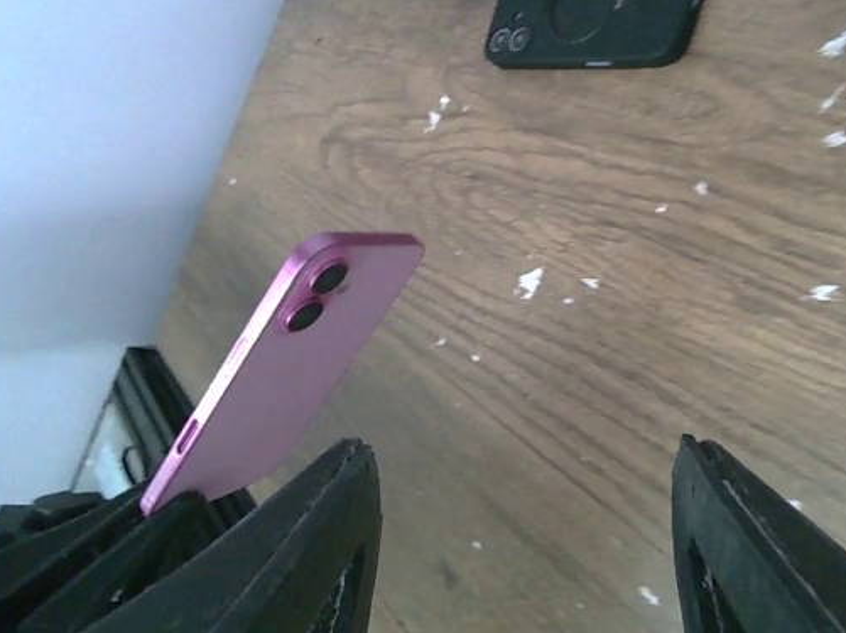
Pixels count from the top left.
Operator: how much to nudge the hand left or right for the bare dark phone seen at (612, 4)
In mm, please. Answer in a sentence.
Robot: The left/right displacement of the bare dark phone seen at (612, 4) relative to the tool tip is 48 mm right.
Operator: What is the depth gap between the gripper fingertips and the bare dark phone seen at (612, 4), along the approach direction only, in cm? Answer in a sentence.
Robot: In the gripper's forward direction, the gap from the tips to the bare dark phone seen at (612, 4) measures 32.2 cm.
